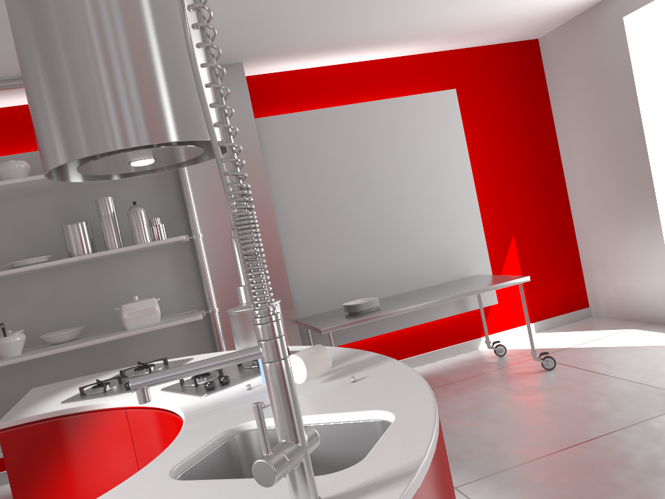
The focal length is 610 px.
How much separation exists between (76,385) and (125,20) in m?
1.41

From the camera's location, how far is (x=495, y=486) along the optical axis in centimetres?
273

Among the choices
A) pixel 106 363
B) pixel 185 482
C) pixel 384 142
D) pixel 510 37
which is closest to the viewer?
pixel 185 482

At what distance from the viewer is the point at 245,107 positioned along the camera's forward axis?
4415 mm

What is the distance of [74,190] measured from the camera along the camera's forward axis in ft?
13.6

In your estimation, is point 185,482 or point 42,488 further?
point 42,488

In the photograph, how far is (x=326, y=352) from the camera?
164 centimetres

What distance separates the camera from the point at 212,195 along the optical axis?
4333 mm

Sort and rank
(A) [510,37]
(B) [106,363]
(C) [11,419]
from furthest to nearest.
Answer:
1. (A) [510,37]
2. (B) [106,363]
3. (C) [11,419]

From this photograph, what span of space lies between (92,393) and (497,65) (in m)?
4.55

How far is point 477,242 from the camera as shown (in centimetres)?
498

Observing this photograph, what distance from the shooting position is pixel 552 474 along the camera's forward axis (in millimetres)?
2725

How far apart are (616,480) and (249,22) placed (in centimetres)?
310

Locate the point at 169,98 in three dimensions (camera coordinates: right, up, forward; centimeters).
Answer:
(-51, 47, 190)

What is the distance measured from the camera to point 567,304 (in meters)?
5.56

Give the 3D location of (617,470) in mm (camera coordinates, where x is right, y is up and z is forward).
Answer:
(1243, -964, 2639)

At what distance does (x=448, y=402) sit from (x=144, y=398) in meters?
3.46

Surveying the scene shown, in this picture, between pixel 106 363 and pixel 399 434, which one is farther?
pixel 106 363

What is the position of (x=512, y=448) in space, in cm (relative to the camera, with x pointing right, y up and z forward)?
(92, -102, 309)

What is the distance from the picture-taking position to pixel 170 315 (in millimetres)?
4297

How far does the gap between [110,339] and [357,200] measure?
2079 millimetres

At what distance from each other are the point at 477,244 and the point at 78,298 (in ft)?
10.1
